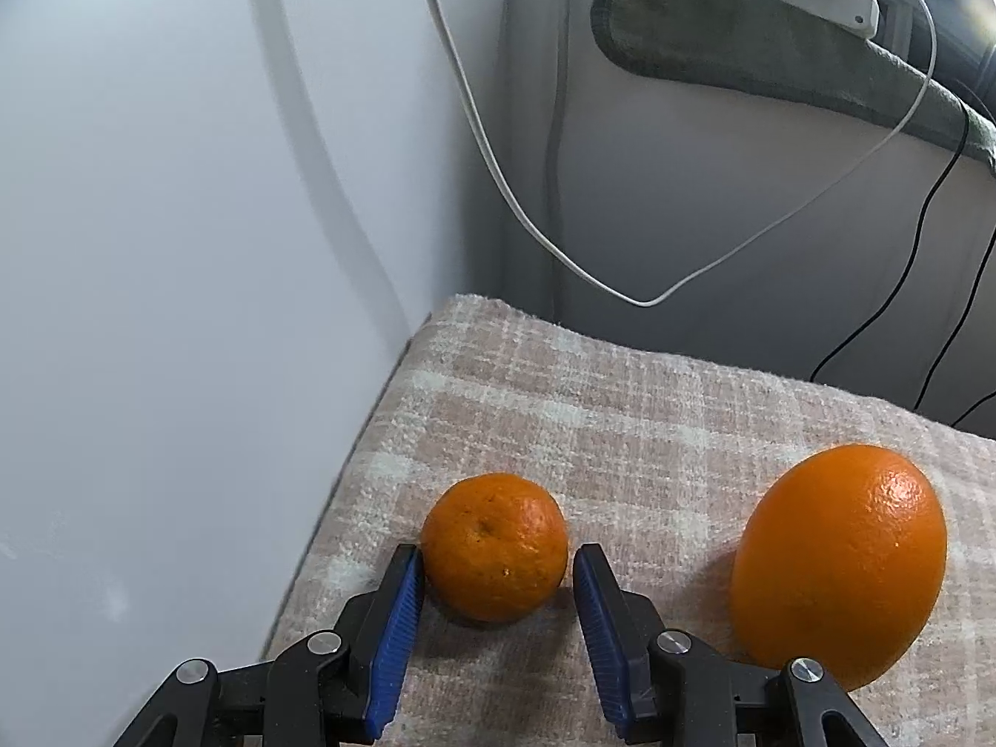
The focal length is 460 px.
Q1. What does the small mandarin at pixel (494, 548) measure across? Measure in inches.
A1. 1.5 in

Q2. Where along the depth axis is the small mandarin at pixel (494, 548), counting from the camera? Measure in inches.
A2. 4.1 in

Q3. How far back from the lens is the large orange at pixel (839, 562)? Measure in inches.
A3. 3.0 in

